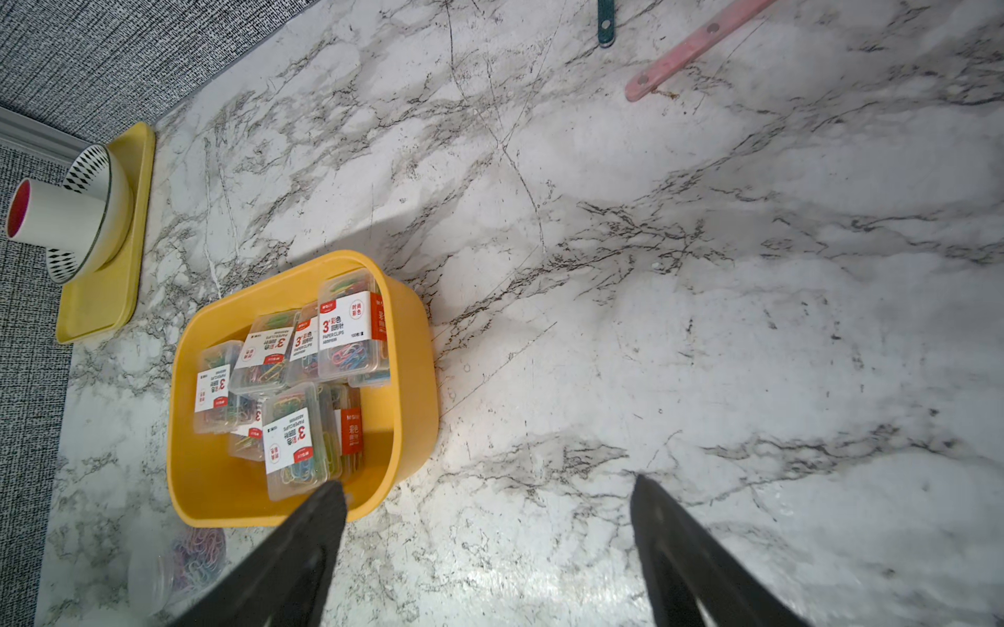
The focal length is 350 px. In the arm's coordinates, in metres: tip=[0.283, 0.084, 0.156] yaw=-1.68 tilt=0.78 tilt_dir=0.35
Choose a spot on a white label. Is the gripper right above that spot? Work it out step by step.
White label: at (287, 440)
Going straight down, the gripper lands at: (583, 438)
Error right in the image ≈ -0.205 m
Error up in the image ≈ -0.007 m
Image right, in the arm's axes = (cos(yaw), sin(yaw)) = (cos(-1.68), sin(-1.68)) = (-0.109, -0.994)
Image up, in the arm's axes = (-sin(yaw), cos(yaw)) = (0.994, -0.109)
Move = error right · image right + error up · image up = -0.205 · (-0.109, -0.994) + (-0.007) · (0.994, -0.109) = (0.015, 0.205) m
Goal = tip + move = (0.283, 0.084) + (0.015, 0.205) = (0.298, 0.289) m
Length of the move = √(0.015² + 0.205²) = 0.206 m
Lined up (within 0.02 m)? 0.206 ≥ 0.02, so no
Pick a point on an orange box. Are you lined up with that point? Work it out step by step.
Orange box: at (217, 488)
Going straight down, the gripper lands at: (583, 438)
Error right in the image ≈ -0.307 m
Error up in the image ≈ -0.052 m
Image right, in the arm's axes = (cos(yaw), sin(yaw)) = (cos(-1.68), sin(-1.68)) = (-0.109, -0.994)
Image up, in the arm's axes = (-sin(yaw), cos(yaw)) = (0.994, -0.109)
Move = error right · image right + error up · image up = -0.307 · (-0.109, -0.994) + (-0.052) · (0.994, -0.109) = (-0.018, 0.311) m
Goal = tip + move = (0.283, 0.084) + (-0.018, 0.311) = (0.265, 0.395) m
Length of the move = √((-0.018)² + 0.311²) = 0.312 m
Lined up (within 0.02 m)? 0.312 ≥ 0.02, so no
